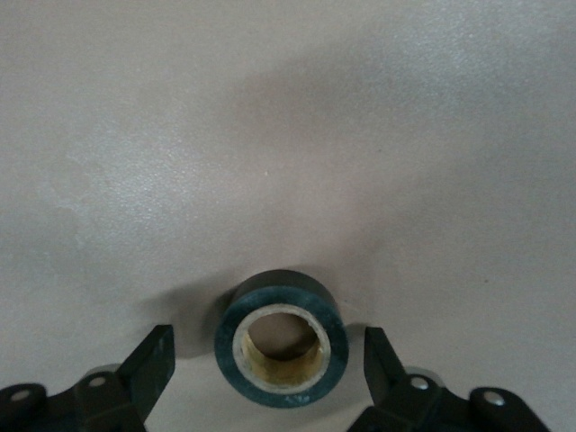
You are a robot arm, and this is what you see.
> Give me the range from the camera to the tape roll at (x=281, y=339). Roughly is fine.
0.15 m.
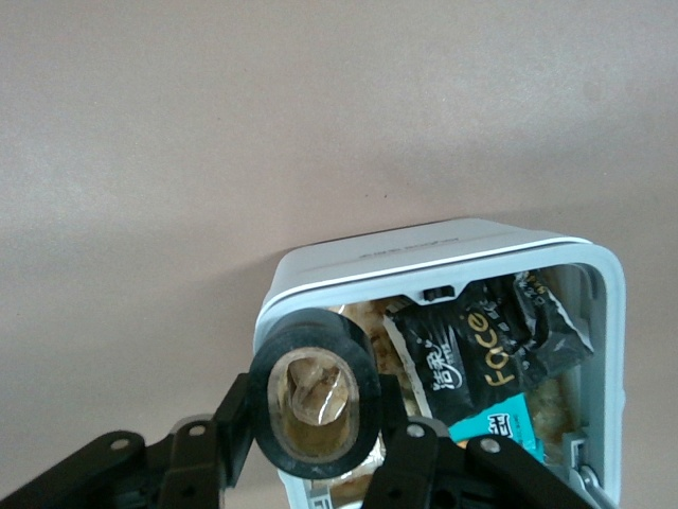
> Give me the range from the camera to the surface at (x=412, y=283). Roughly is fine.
0.15 m.
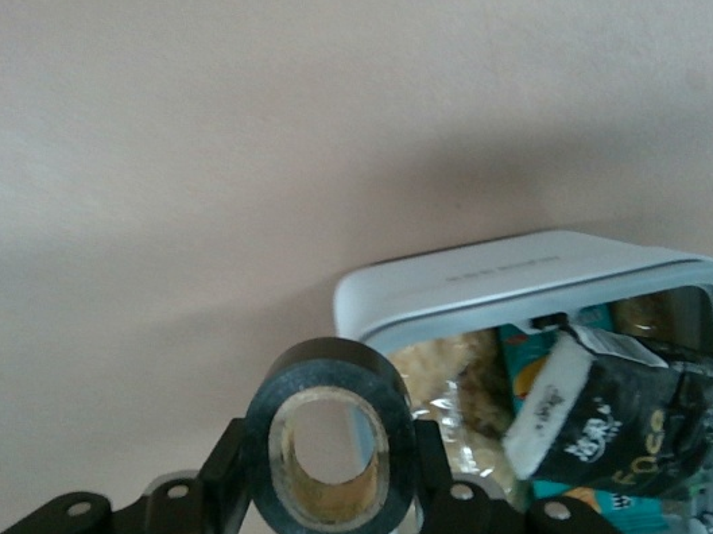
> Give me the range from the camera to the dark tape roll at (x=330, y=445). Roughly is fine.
0.30 m.
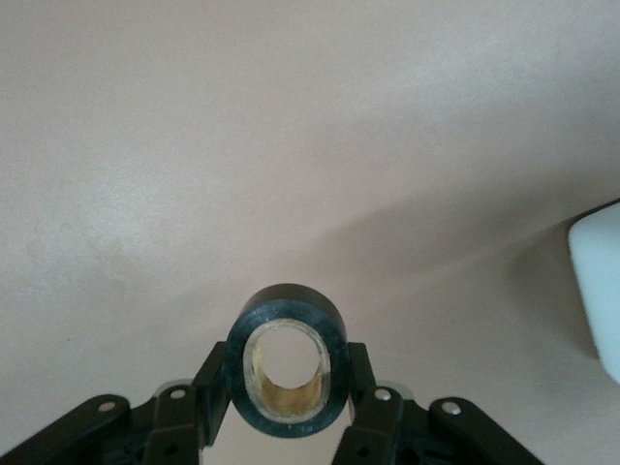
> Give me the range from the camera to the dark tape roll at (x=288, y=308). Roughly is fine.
0.14 m.
